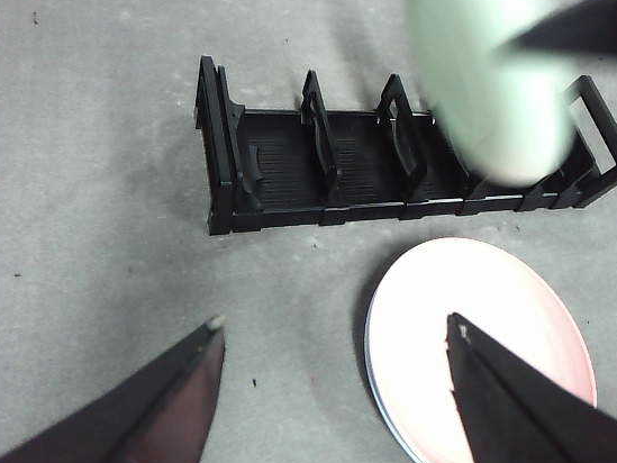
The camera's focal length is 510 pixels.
Prompt: For the pink plate at <446, 275>, what's the left/right correction for the gripper?
Response: Best guess: 9.4 cm to the right.

Prompt: Tell me whether the jaws would still fall short of the pink plate at <446, 275> once pushed 10 cm along their axis. Reply YES or NO.
Response: YES

